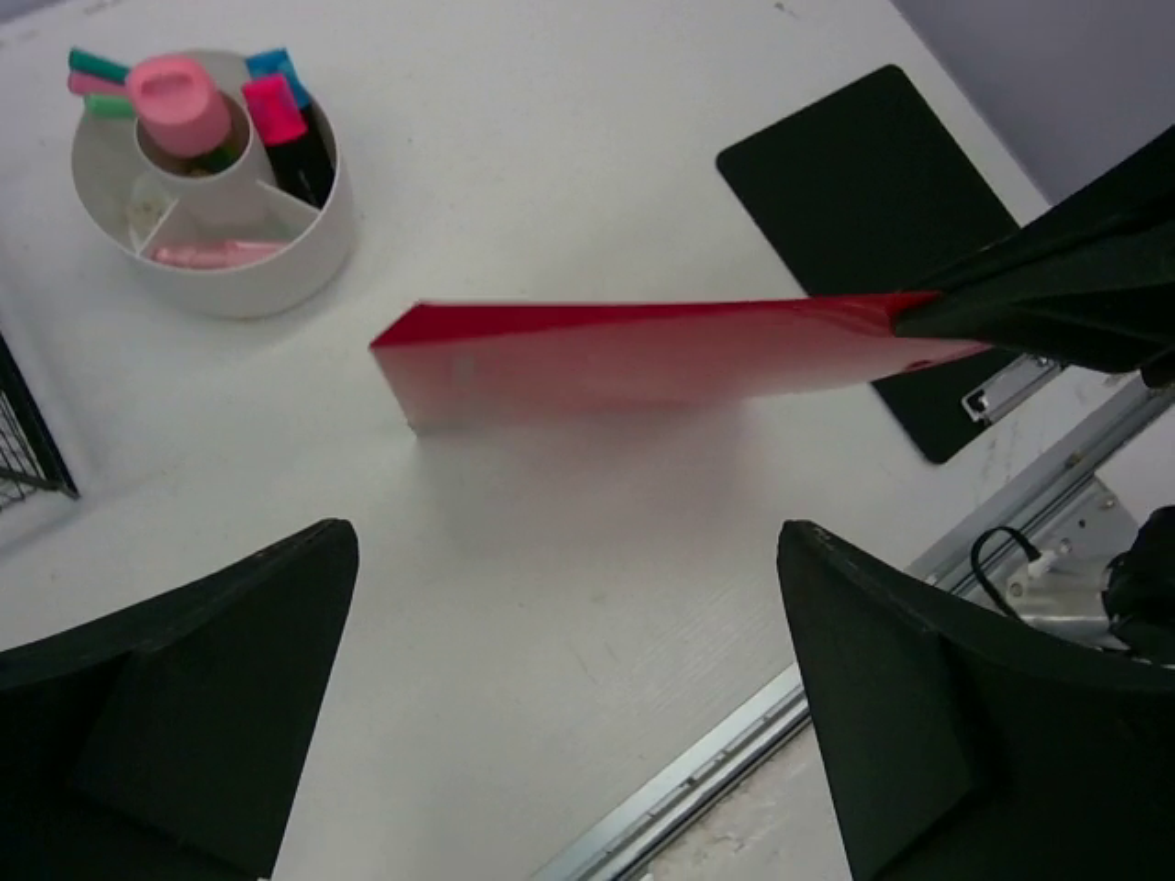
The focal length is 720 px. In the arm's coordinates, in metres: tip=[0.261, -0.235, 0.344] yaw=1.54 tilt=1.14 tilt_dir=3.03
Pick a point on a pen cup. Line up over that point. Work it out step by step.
Pen cup: at (212, 219)
Going straight down, the gripper lands at: (494, 599)
Offset right in the picture ≈ -0.178 m
Offset up in the picture ≈ 0.215 m
Picture right, in the arm's axes = (cos(yaw), sin(yaw)) = (cos(1.54), sin(1.54)) = (0.031, 1.000)
Picture up, in the arm's axes = (-sin(yaw), cos(yaw)) = (-1.000, 0.031)
Move = offset right × picture right + offset up × picture up = -0.178 × (0.031, 1.000) + 0.215 × (-1.000, 0.031) = (-0.221, -0.171) m
New position = tip + move = (0.261, -0.235) + (-0.221, -0.171) = (0.040, -0.406) m
Distance to move = √((-0.221)² + (-0.171)²) = 0.279 m
Already lined up (within 0.02 m)? 0.279 ≥ 0.02, so no
